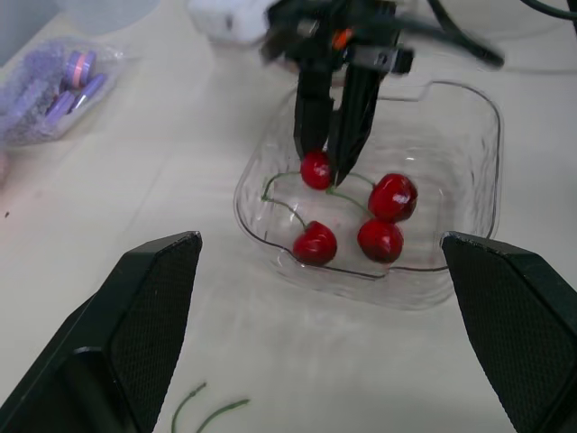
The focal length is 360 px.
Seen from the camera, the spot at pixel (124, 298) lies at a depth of 6.2 cm.
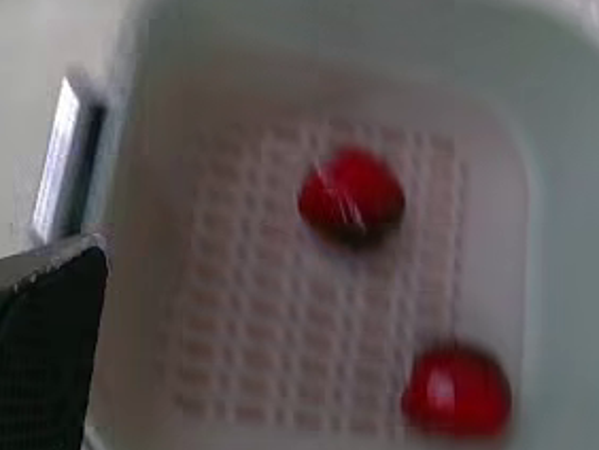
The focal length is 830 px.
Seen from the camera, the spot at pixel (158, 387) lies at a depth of 24.3 cm.
